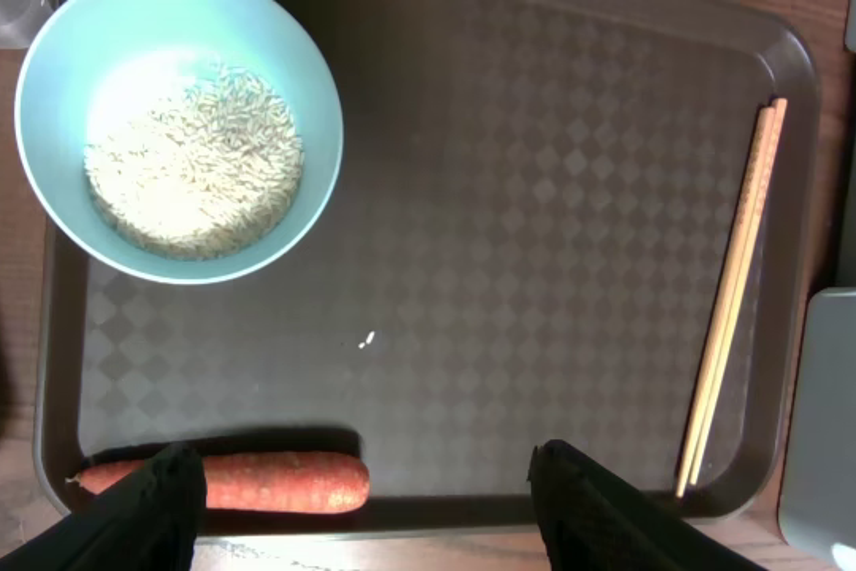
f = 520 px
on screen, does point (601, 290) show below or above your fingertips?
In the camera image, point (601, 290) is above the fingertips.
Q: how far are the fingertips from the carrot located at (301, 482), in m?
Approximately 0.153 m.
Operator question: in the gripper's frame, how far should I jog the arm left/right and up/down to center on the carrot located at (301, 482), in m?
You'd move 0.028 m left and 0.112 m down.
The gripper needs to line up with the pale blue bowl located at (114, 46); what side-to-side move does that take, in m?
Should be 0.103 m left.
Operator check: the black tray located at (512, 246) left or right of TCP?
Hmm, right.
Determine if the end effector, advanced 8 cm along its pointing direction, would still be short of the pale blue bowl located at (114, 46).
yes
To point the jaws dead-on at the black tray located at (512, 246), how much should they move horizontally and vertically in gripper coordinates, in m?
Move 0.081 m right and 0.031 m down.
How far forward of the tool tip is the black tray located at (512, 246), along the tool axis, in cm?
19.0 cm ahead.
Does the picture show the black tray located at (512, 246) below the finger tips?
No.
